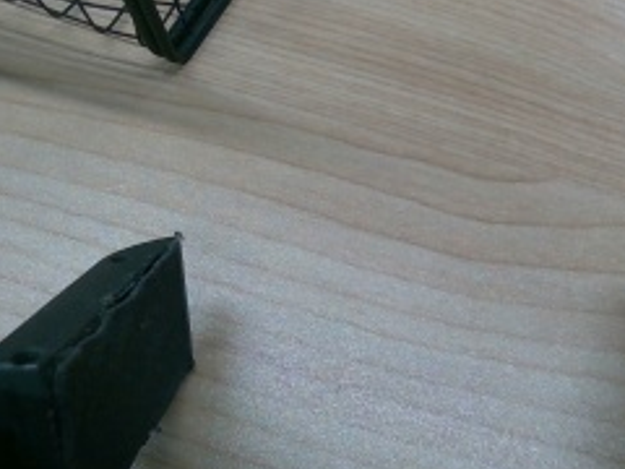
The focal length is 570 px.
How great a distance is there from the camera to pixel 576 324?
0.316 ft

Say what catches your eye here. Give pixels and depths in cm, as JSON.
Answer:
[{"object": "bench", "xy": [506, 139], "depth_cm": 11.6}]

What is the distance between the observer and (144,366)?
0.247ft

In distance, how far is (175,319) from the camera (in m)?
0.084

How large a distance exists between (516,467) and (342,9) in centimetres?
10.9

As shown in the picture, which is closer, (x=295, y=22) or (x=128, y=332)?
(x=128, y=332)

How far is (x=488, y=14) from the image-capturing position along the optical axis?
13.4 cm

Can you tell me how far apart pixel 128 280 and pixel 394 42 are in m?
0.088

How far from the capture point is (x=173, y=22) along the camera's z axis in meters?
0.142

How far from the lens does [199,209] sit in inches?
4.58

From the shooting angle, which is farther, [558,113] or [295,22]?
[295,22]

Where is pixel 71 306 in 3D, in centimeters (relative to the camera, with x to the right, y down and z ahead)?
(-2.7, 0.8, 6.9)

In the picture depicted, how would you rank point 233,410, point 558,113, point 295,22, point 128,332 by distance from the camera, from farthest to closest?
point 295,22 > point 558,113 > point 233,410 > point 128,332

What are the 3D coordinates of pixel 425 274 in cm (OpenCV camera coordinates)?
(2.1, 0.8, 10.4)

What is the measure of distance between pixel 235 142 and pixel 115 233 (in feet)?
0.099

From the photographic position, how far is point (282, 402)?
0.097 metres

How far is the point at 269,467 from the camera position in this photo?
0.302ft

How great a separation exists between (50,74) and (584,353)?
0.130m
